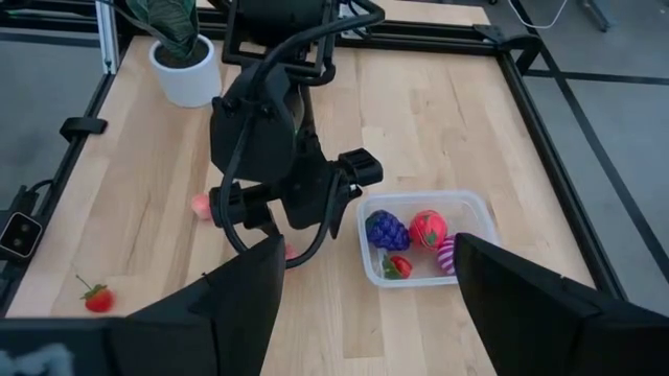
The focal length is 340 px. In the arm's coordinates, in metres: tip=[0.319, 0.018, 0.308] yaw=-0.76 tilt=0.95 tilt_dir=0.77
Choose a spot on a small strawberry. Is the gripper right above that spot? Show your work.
Small strawberry: pixel (98, 298)
Spot straight below the gripper: (325, 365)
Error right in the picture: about -0.257 m
Error up in the picture: about 0.060 m
Picture right, in the arm's axes = (cos(yaw), sin(yaw)) = (cos(-0.76), sin(-0.76)) = (0.725, -0.689)
Picture up, in the arm's axes = (-sin(yaw), cos(yaw)) = (0.689, 0.725)
Move = error right * picture right + error up * picture up = -0.257 * (0.725, -0.689) + 0.060 * (0.689, 0.725) = (-0.145, 0.221) m
Target = tip + move = (0.319, 0.018) + (-0.145, 0.221) = (0.174, 0.239) m
Distance to move = sqrt((-0.145)^2 + 0.221^2) = 0.264 m
Lined up (within 0.02 m)? 0.264 >= 0.02, so no
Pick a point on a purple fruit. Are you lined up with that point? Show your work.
Purple fruit: pixel (384, 228)
Spot straight below the gripper: (325, 365)
Error right in the picture: about 0.068 m
Error up in the picture: about 0.150 m
Picture right, in the arm's axes = (cos(yaw), sin(yaw)) = (cos(-0.76), sin(-0.76)) = (0.725, -0.689)
Picture up, in the arm's axes = (-sin(yaw), cos(yaw)) = (0.689, 0.725)
Move = error right * picture right + error up * picture up = 0.068 * (0.725, -0.689) + 0.150 * (0.689, 0.725) = (0.153, 0.062) m
Target = tip + move = (0.319, 0.018) + (0.153, 0.062) = (0.472, 0.080) m
Distance to move = sqrt(0.153^2 + 0.062^2) = 0.165 m
Lined up (within 0.02 m)? 0.165 >= 0.02, so no
